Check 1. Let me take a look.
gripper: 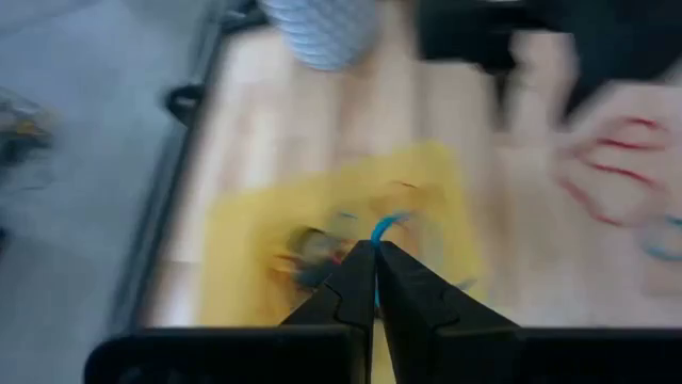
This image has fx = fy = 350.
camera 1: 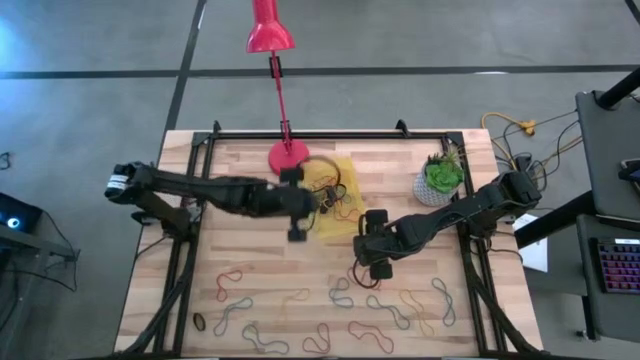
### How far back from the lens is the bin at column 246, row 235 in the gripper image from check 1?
40 cm

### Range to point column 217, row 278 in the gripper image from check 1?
39 cm

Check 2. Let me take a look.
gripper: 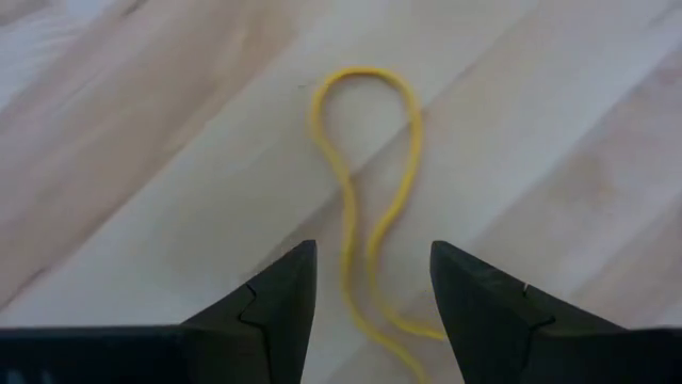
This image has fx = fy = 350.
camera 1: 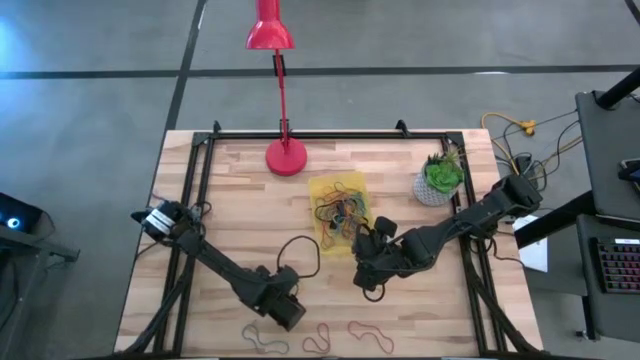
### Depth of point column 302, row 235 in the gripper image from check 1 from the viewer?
37 cm

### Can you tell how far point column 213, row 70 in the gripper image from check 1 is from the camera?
55 cm

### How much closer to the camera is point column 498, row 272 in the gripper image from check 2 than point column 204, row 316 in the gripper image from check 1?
30 cm

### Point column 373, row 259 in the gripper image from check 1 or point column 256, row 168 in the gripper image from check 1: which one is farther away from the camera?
point column 256, row 168 in the gripper image from check 1

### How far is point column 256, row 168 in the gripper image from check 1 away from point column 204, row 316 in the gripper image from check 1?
18 cm

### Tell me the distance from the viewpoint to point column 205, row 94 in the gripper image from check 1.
53 cm

